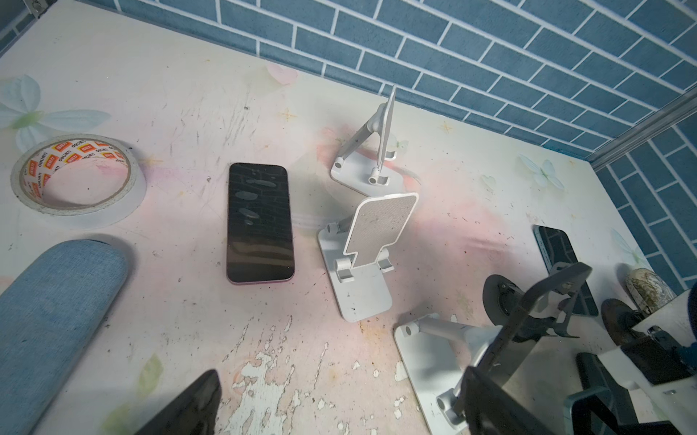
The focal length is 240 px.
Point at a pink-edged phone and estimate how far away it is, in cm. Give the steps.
Position in the image: (260, 222)
Endpoints: (260, 164), (260, 282)
Span in the image = 282 - 164 = 118 px
True span ≈ 14.8 cm
Depth = focal length × true span / span in the image = 240 × 14.8 / 118 = 30.1 cm
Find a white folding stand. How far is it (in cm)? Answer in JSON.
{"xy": [362, 271], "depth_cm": 30.0}
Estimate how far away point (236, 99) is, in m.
0.37
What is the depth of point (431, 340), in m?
0.29
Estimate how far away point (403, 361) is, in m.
0.28
